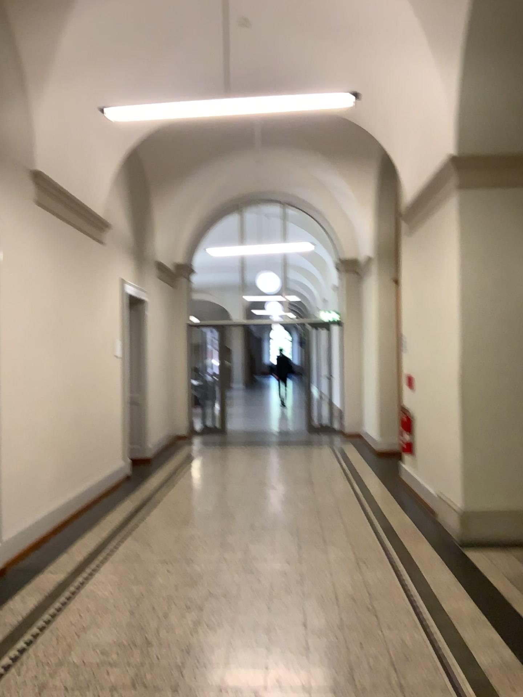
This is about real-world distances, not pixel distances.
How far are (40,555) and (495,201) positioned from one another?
441 cm

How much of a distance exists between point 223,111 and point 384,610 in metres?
3.04

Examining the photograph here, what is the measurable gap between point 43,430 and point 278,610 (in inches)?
99.3

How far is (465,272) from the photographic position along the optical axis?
459 centimetres

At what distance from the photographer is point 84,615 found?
3357mm

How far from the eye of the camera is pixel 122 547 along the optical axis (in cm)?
448

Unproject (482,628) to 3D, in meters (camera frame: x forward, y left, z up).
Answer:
(3.12, -1.17, -1.51)

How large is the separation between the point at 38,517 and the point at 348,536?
97.5 inches

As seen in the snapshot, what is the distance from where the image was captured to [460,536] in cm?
455

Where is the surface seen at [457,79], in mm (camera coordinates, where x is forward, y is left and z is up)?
(4559, -1522, 2088)

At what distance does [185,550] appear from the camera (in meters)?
4.45

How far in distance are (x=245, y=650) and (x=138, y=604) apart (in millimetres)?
869

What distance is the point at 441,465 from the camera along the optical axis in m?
4.99

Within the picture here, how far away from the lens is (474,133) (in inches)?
181

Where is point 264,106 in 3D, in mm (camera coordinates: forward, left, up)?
(3400, -9, 1399)

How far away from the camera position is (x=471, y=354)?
4.59 meters

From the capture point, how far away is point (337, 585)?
377 cm
